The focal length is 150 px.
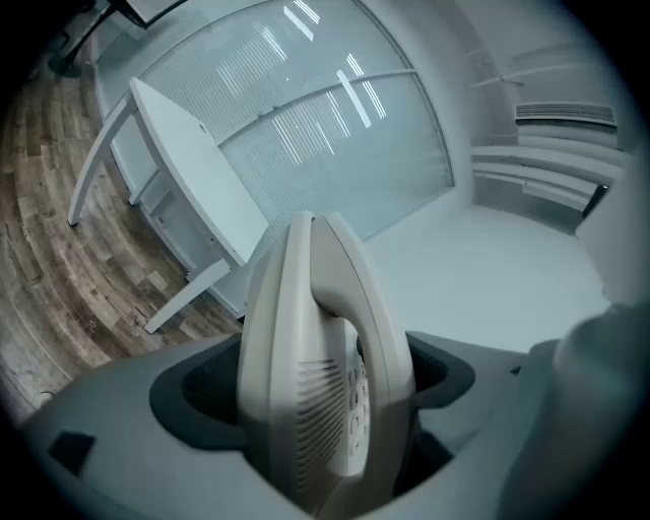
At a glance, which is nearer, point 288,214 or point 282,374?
point 282,374

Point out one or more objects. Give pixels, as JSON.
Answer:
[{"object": "telephone", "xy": [320, 365]}]

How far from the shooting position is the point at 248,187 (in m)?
0.85

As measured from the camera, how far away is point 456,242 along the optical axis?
1003mm

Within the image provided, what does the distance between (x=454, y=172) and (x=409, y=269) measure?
974mm

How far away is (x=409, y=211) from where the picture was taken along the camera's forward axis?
1116 mm

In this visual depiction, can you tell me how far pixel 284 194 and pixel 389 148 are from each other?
2.613 ft

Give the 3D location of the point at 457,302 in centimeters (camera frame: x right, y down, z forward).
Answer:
(79.4, 25.8, 73.8)

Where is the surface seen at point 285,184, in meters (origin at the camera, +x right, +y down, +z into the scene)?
(-0.247, -0.471, 0.888)

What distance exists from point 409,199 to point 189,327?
1.79m

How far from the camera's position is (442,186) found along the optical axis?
1.08m

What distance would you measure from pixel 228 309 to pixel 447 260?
174.8 centimetres

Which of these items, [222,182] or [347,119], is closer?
[222,182]

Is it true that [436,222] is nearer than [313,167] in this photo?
No

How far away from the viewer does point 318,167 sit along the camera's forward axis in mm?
882

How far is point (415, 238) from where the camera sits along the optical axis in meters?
1.18

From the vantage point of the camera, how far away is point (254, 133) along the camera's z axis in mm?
721

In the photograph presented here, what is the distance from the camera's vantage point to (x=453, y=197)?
42.76 inches
